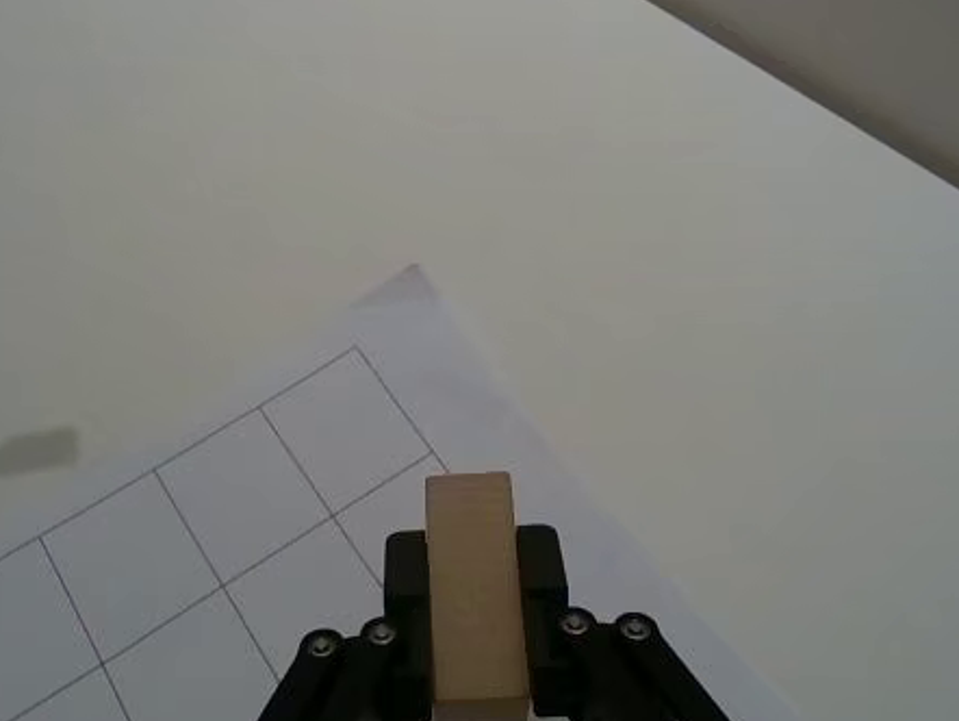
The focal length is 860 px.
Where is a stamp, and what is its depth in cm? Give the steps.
Pixel: (471, 598)
Edge pixels: (431, 602), (522, 598)
Apparent span = √((522 - 431)² + (602 - 598)²) = 91 px
True span ≈ 1.7 cm
Depth = focal length × true span / apparent span = 860 × 1.7 / 91 = 16.1 cm
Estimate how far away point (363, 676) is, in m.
0.14
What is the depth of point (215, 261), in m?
0.27
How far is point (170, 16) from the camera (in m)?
0.34
